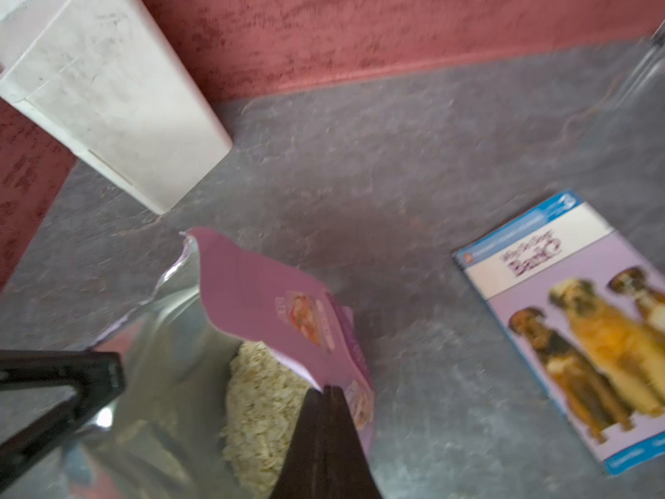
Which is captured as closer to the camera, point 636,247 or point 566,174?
point 636,247

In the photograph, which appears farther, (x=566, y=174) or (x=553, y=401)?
(x=566, y=174)

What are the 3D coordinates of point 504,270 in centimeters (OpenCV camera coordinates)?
(20.3, 2.3, 34.2)

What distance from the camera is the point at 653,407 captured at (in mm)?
268

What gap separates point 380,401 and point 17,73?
521mm

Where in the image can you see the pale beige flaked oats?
(264,410)

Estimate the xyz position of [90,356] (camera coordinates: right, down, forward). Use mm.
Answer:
(-89, 37, 99)

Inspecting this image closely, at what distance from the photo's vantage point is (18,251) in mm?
577

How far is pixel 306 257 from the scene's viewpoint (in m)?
0.409

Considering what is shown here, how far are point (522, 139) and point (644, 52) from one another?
0.755 ft

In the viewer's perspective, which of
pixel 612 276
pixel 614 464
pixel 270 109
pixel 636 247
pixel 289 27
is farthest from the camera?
pixel 270 109

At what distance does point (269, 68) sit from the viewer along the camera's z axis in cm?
56.3

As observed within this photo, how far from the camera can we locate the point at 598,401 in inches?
11.01

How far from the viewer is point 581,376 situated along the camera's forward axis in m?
0.290

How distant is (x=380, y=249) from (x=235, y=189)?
27.9 centimetres

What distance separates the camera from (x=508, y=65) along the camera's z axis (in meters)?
0.480

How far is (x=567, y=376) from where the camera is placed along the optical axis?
292 millimetres

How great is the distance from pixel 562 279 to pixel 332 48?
0.502m
